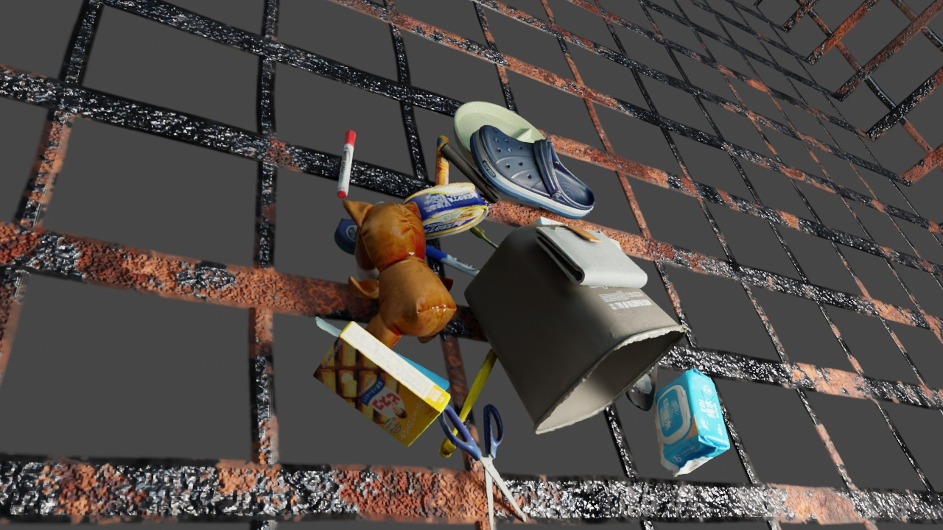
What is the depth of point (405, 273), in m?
0.795
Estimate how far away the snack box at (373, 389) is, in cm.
75.7
